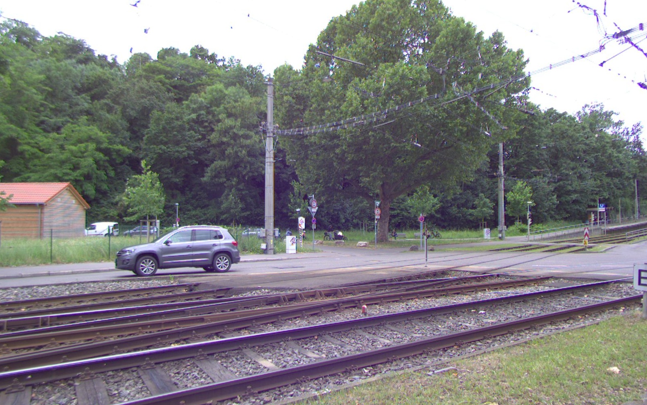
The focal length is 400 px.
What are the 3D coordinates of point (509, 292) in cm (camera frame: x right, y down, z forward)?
(423, 199, 938)

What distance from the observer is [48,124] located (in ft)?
167

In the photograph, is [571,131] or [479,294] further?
[571,131]

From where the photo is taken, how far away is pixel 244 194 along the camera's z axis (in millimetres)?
51621

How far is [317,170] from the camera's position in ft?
123

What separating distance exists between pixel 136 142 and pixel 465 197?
4935cm

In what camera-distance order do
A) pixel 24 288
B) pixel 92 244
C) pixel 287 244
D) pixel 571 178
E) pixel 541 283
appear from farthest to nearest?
pixel 571 178
pixel 287 244
pixel 92 244
pixel 541 283
pixel 24 288

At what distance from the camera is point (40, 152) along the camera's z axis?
1903 inches

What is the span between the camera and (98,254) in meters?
19.4

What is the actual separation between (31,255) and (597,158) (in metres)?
79.4

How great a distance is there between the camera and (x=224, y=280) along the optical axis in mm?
10998

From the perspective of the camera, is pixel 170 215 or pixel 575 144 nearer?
pixel 170 215

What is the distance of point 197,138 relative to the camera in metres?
50.7

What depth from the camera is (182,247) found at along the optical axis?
13713 mm

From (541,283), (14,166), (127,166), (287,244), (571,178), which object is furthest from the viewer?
(571,178)

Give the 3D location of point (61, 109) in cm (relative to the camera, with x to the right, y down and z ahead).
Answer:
(-3711, -1263, 5500)

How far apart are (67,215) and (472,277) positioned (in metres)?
32.3

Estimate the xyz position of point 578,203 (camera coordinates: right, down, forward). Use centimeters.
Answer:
(4051, 24, 6636)

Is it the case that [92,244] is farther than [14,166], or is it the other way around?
[14,166]

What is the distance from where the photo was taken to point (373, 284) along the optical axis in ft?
36.8

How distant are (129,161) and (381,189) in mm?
38099

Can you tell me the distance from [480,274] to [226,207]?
128 ft

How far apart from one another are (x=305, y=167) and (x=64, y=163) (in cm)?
2937
